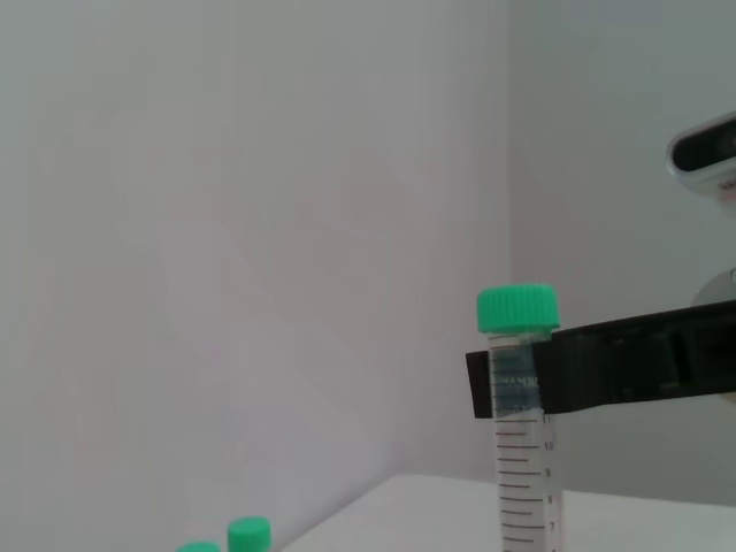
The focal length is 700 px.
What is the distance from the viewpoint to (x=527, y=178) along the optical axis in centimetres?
101.7

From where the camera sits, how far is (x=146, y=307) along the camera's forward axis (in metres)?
0.437

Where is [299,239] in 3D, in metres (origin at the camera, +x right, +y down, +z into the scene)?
(-0.051, -0.033, 0.586)

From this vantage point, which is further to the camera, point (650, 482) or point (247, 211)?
point (650, 482)

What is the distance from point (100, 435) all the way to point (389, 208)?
1.323 ft

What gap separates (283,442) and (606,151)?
2.096 feet

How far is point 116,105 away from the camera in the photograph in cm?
42.3

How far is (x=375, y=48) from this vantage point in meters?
0.714

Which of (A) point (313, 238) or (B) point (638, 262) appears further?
(B) point (638, 262)

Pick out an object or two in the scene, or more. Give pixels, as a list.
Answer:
- tube (518, 459)

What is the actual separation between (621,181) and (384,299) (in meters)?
0.428

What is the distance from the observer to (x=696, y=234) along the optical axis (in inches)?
35.10

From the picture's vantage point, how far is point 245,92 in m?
0.531

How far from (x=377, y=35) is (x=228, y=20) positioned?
23.9 cm

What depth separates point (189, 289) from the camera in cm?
47.0

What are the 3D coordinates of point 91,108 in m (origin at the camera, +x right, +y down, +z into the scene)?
(-0.155, -0.098, 0.408)

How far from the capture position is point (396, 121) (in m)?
0.747

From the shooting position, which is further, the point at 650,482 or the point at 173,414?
the point at 650,482
